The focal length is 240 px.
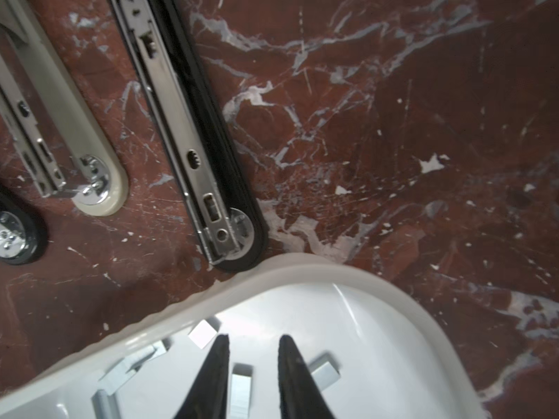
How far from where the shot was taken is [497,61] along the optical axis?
140mm

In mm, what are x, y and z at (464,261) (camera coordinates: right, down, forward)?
(103, 27, 147)

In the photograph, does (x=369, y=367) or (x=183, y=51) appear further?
(x=369, y=367)

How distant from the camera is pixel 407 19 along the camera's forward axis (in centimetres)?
13.7

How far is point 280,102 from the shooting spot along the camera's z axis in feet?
0.456

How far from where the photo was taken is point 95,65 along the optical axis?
135 mm

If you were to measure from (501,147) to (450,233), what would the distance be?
0.050 m

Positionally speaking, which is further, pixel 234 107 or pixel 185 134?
pixel 234 107

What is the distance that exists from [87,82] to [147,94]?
0.218 feet

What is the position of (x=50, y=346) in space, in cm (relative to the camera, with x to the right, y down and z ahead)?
(-16.4, 9.2, 14.9)

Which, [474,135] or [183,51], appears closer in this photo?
[183,51]

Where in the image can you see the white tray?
(324,270)

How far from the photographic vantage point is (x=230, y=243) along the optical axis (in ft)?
0.372

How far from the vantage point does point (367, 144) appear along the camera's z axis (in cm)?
14.2

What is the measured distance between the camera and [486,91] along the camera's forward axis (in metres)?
0.141

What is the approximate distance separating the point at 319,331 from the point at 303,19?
0.168 meters

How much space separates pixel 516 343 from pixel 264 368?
14.4 centimetres

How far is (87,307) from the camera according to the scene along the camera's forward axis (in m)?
0.147
